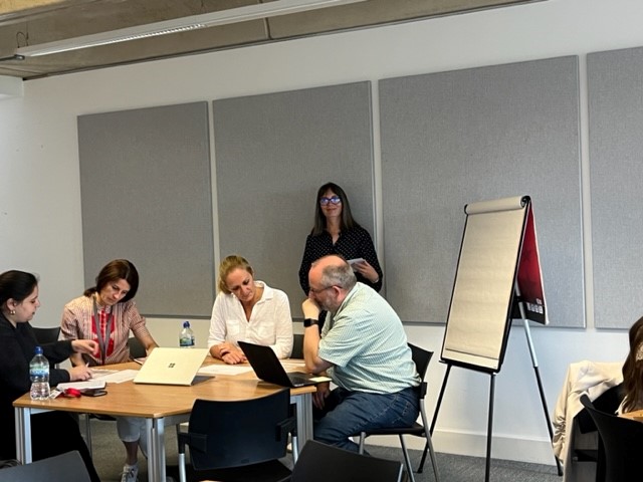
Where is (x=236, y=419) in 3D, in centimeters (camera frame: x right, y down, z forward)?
(-36, 76, 372)

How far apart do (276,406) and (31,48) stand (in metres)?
3.67

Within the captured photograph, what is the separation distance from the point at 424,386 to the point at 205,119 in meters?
3.24

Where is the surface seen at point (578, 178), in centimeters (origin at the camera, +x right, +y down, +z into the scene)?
(161, -39, 543)

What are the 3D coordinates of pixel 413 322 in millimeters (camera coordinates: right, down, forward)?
(642, 572, 6059)

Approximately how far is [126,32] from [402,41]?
6.17 feet

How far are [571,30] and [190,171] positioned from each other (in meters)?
3.12

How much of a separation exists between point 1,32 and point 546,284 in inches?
195

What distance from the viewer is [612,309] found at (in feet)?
17.5

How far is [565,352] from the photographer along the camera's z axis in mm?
5527

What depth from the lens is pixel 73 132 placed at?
24.9 ft

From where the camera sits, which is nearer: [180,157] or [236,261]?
[236,261]

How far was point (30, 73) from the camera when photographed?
780 cm

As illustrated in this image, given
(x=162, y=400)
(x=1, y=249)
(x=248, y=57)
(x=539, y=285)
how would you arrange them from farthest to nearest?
1. (x=1, y=249)
2. (x=248, y=57)
3. (x=539, y=285)
4. (x=162, y=400)

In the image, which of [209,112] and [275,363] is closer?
[275,363]

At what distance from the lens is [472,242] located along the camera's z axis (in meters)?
5.39

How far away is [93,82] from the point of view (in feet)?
24.4

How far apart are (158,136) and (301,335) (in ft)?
8.22

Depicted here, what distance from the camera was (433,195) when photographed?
593 cm

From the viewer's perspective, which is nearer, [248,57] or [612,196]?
[612,196]

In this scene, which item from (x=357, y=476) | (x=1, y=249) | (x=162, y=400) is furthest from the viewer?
(x=1, y=249)

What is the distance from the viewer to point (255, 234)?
21.9 feet

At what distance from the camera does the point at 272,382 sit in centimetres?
431
